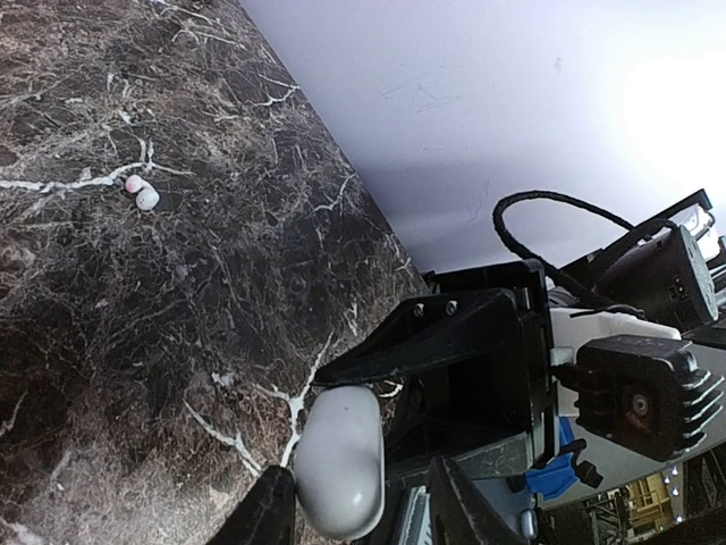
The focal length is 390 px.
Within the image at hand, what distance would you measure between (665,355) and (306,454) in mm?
107

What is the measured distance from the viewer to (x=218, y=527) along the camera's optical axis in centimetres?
18.5

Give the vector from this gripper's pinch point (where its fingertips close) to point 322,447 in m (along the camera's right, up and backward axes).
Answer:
(-0.011, 0.008, -0.005)

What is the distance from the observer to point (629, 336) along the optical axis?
114 millimetres

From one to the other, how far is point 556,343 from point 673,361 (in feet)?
0.26

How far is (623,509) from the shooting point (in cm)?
299.8

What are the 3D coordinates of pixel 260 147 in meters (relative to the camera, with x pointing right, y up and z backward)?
(-0.103, 0.140, -0.407)

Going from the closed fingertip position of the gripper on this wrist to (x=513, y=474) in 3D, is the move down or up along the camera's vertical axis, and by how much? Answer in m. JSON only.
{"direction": "down", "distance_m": 0.031}

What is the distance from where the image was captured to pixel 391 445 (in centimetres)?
16.3

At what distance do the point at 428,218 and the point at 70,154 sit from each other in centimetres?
58.9

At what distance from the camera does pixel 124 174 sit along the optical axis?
0.24 m

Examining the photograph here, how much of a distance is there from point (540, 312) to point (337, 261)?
305 mm

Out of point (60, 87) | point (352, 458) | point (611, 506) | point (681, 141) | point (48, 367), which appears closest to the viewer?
point (352, 458)

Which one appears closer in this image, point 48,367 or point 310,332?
point 48,367

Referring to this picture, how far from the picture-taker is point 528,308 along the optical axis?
0.520ft

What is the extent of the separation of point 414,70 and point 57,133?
56.0 centimetres

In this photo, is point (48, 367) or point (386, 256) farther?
point (386, 256)

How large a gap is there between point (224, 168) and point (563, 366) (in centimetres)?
31.5

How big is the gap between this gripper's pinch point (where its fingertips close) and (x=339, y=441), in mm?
13

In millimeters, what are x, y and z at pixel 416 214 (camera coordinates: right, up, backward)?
(115, 109, -697)

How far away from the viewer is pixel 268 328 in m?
0.30

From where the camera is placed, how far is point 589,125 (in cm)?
54.5

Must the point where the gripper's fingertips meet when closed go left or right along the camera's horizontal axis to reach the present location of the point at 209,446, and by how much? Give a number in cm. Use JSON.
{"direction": "left", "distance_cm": 9.0}

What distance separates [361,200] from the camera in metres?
0.58

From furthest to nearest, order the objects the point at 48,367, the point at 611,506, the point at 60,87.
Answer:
1. the point at 611,506
2. the point at 60,87
3. the point at 48,367

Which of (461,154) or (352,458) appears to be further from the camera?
(461,154)

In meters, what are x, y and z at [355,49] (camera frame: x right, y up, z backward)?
(0.004, 0.394, -0.606)
